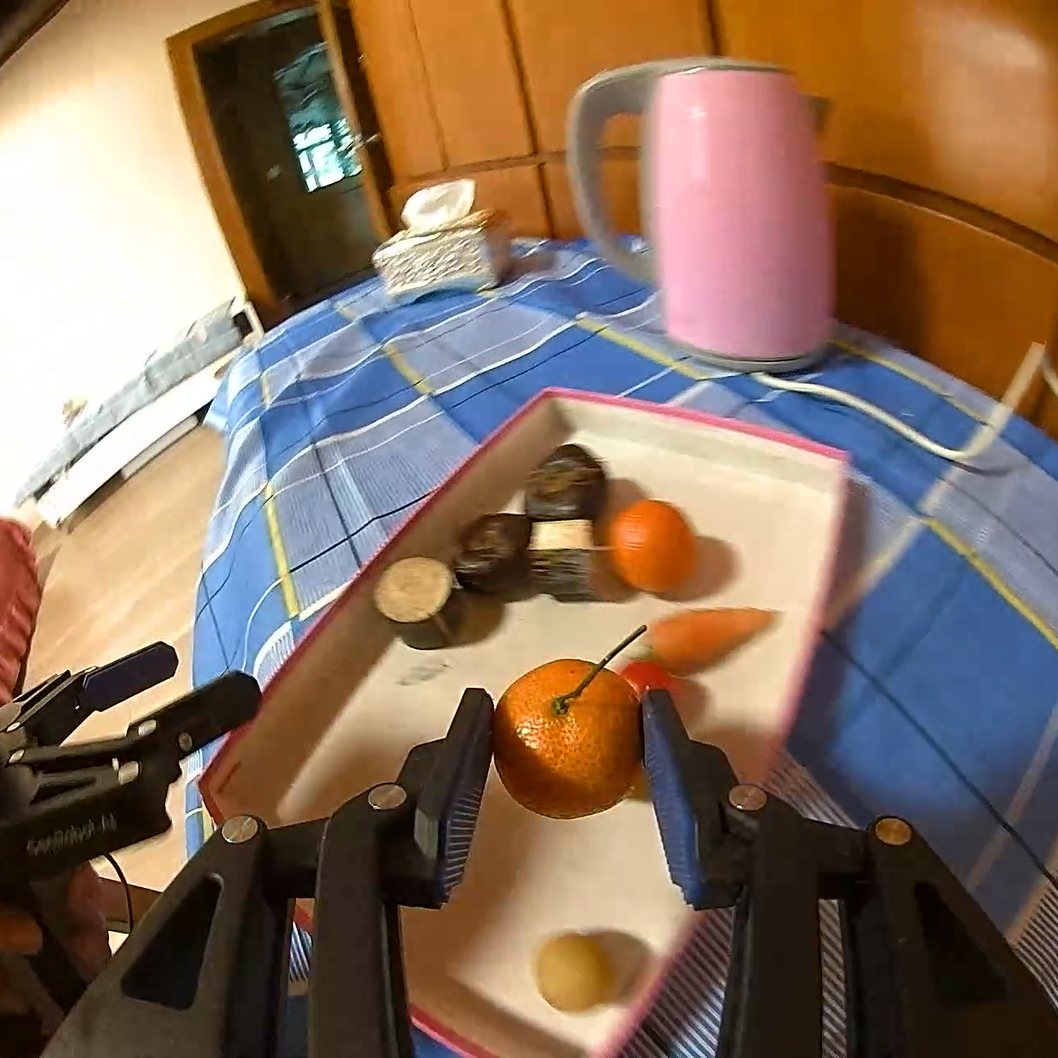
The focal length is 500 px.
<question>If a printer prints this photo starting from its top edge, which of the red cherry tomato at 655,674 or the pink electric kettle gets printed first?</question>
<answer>The pink electric kettle.</answer>
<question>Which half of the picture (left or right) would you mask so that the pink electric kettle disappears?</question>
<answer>Right.</answer>
